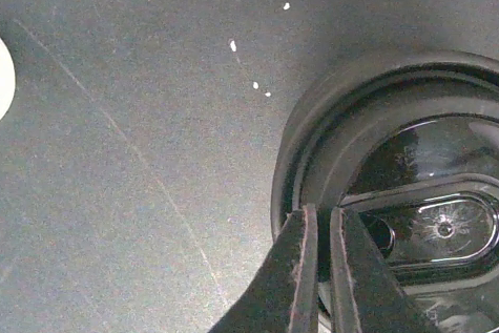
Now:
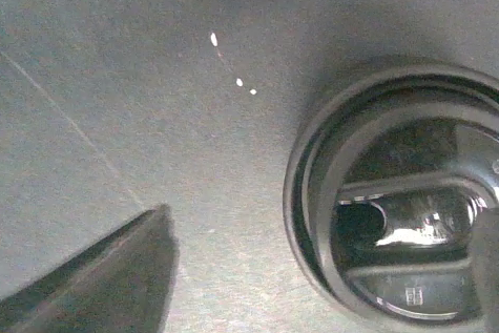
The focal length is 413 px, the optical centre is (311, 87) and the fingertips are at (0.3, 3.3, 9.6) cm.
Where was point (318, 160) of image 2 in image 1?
[313, 168]
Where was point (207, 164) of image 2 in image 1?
[226, 159]
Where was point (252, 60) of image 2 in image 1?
[267, 65]
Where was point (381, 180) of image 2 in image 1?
[386, 190]
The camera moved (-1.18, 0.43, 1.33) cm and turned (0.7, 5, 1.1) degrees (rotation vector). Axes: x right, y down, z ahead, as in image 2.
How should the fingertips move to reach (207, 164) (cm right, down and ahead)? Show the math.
Same point in image 1: (226, 159)
Lens distortion: small
Without the rotation = (226, 159) rotated by (-0.7, -5, -1.1) degrees = (189, 168)
Disparity in x = 189 - 207 = -18 px
Pixels from centre = 189 - 311 = -122 px
Depth = (focal length * move right - pixels from centre * move ahead) / disparity = (413 * (-1.18) - (-122) * 1.33) / (-18) = (-487.34 - (-162.26)) / (-18) = -325.08 / (-18) = 18.1 cm
Right of the camera = (x - centre x) * depth / focal length = (207 - 311) * 18.1 / 413 = -4.6 cm
Down from the camera = (y - centre y) * depth / focal length = (164 - 87) * 18.1 / 413 = 3.4 cm
Offset = (right, down, depth) - fingertips = (-4.6, 3.4, 18.1) - (0.3, 3.3, 9.6) = (-4.9, 0.1, 8.5) cm
Would closing now pinch that exact spot? no
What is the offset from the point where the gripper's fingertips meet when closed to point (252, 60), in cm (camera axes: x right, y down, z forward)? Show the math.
Same point in image 1: (267, 65)
Lens distortion: small
Without the rotation = (267, 65) rotated by (-0.7, -5, -1.1) degrees = (230, 71)
Disparity in x = 230 - 252 = -22 px
Pixels from centre = 230 - 311 = -81 px
Depth = (focal length * move right - pixels from centre * move ahead) / disparity = (413 * (-1.18) - (-81) * 1.33) / (-22) = (-487.34 - (-107.73)) / (-22) = -379.61 / (-22) = 17.3 cm
Right of the camera = (x - centre x) * depth / focal length = (252 - 311) * 17.3 / 413 = -2.5 cm
Down from the camera = (y - centre y) * depth / focal length = (60 - 87) * 17.3 / 413 = -1.1 cm
Offset = (right, down, depth) - fingertips = (-2.5, -1.1, 17.3) - (0.3, 3.3, 9.6) = (-2.8, -4.4, 7.7) cm
Would closing now pinch that exact spot? no
